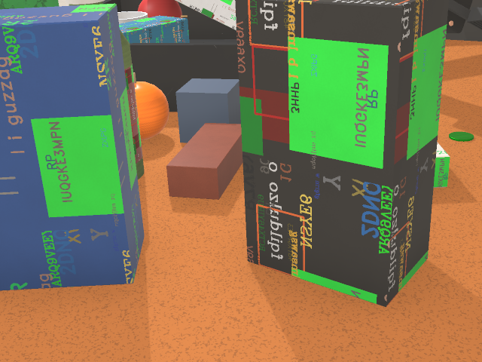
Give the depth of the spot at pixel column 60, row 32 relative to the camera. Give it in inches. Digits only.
13.1
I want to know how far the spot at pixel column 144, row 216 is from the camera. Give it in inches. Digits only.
18.9
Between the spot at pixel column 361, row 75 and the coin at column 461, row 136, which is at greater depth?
coin at column 461, row 136
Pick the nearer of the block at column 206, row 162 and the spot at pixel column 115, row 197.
spot at pixel column 115, row 197
